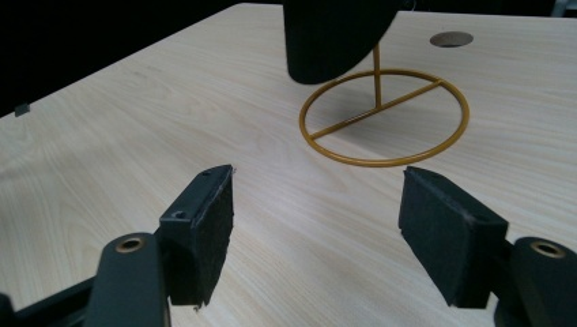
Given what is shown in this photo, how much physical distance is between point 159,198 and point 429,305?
233 mm

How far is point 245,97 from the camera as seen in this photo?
38.0 cm

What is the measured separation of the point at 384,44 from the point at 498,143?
23.0 centimetres

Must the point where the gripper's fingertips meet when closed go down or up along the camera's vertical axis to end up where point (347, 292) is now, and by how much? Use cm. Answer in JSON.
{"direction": "down", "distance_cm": 7.1}

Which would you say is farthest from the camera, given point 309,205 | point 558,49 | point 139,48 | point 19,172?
point 139,48

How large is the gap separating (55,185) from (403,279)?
14.36 inches

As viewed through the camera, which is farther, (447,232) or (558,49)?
(558,49)

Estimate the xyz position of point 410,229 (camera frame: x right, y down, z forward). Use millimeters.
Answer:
(40, 22, 96)

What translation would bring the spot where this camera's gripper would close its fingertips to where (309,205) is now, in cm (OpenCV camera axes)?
(0.8, 2.6, 11.9)

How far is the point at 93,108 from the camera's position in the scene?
1.524 ft

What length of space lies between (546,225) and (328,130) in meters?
0.177

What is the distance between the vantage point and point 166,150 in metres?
0.331

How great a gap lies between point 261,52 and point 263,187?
0.982 ft

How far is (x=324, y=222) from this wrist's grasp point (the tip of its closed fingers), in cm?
11.2

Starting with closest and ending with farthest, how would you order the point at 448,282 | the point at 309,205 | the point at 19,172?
1. the point at 448,282
2. the point at 309,205
3. the point at 19,172

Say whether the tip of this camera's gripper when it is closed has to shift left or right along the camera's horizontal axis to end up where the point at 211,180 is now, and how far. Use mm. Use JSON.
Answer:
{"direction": "left", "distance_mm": 32}

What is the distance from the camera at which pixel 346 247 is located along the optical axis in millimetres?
199

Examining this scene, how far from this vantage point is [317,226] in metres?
0.216

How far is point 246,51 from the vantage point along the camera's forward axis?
495mm

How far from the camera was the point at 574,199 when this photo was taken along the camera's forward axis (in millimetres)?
190

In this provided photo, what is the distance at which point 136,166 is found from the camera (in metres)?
0.320

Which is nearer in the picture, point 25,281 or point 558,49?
point 25,281

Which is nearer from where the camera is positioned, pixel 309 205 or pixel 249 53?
pixel 309 205

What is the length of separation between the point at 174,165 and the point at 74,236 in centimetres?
10.7

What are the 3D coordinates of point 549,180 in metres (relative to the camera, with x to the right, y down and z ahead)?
(0.181, 0.012, 0.203)

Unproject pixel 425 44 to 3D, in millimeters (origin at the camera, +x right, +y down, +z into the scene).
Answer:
(178, -154, 382)

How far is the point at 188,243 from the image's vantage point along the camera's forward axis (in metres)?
0.067
